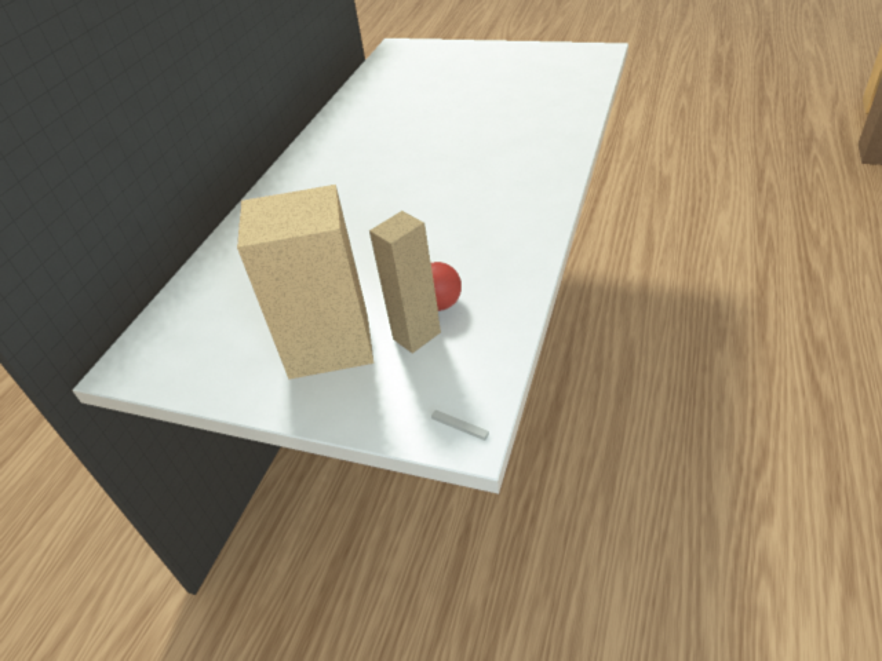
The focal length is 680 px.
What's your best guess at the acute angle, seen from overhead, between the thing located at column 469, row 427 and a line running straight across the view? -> 31 degrees
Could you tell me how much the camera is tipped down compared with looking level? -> 44 degrees
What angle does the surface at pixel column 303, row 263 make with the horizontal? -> 90 degrees
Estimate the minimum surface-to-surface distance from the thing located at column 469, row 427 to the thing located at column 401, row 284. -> 11.0 centimetres
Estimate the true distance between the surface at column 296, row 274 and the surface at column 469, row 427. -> 27.3 centimetres
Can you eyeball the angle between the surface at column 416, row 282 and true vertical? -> 0 degrees
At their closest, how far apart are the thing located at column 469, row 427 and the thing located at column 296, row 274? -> 12.5 centimetres
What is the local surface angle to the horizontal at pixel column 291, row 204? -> 0 degrees
